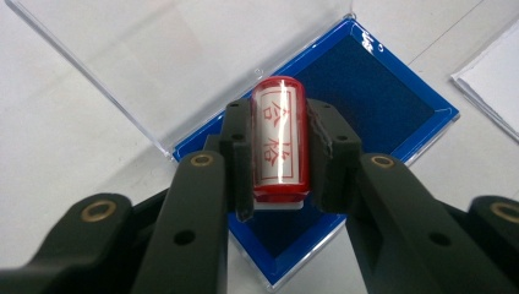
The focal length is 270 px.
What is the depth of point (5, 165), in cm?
15.3
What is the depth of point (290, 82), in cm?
10.6
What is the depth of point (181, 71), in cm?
17.0
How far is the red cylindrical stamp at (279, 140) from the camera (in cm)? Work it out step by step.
Physical size ≈ 4.9 cm
Opposite edges: (278, 76), (281, 201)
Size in the image = √((281 − 278)² + (201 − 76)²) = 125 px
Distance from the camera = focal length × physical size ÷ size in the image = 270 × 4.9 ÷ 125 = 10.6 cm
